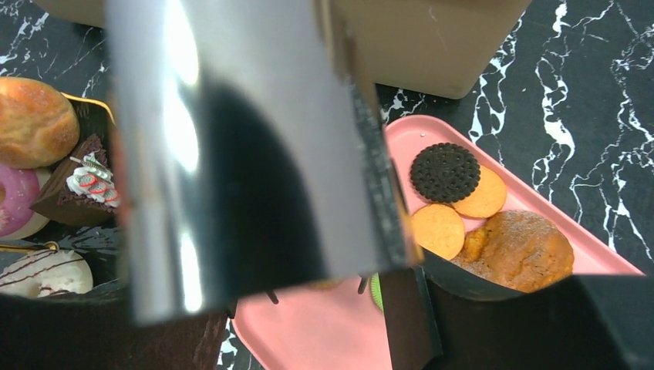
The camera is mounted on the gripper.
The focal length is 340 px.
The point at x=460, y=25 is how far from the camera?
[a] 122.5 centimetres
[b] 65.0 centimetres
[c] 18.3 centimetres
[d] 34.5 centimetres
[c] 18.3 centimetres
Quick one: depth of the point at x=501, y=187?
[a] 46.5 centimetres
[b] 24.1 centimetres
[b] 24.1 centimetres
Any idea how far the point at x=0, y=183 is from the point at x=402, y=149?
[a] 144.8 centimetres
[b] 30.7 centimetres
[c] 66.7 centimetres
[b] 30.7 centimetres
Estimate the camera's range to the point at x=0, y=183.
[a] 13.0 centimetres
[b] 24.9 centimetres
[b] 24.9 centimetres
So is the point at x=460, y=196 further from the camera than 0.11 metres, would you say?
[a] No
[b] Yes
[b] Yes
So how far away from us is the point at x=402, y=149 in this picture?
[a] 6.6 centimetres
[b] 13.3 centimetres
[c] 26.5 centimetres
[c] 26.5 centimetres
